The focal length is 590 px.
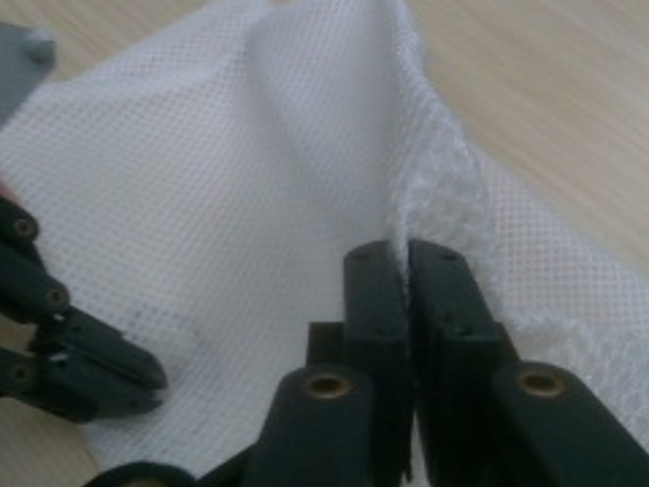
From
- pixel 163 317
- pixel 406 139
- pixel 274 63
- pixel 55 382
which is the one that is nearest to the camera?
pixel 406 139

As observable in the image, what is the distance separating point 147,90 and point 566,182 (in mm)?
205

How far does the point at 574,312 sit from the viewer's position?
0.227 meters

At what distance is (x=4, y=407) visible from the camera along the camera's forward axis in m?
0.215

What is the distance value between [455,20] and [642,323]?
187mm

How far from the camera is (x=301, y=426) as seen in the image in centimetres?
6.5

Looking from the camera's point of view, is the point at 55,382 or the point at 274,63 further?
the point at 274,63

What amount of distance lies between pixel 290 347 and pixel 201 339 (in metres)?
0.035

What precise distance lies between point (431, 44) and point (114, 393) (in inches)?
9.04

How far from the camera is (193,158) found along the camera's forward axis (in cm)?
27.2

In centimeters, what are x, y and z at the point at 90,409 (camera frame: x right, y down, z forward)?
(-7.3, 5.2, 18.6)

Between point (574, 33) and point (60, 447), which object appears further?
point (574, 33)

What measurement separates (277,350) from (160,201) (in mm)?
87

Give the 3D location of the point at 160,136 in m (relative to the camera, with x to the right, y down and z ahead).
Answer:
(-0.076, -0.050, 0.279)

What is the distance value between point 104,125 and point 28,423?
0.140m

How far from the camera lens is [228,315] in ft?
0.763

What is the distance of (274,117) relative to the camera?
271 millimetres

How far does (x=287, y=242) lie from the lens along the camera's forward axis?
24.6 cm

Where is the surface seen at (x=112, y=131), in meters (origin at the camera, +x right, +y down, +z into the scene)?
(-0.100, -0.053, 0.281)

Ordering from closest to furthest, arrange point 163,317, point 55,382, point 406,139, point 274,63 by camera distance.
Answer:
point 406,139 → point 55,382 → point 163,317 → point 274,63

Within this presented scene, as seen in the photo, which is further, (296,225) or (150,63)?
(150,63)

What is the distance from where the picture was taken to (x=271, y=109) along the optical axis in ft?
0.896

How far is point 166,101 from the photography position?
290 millimetres
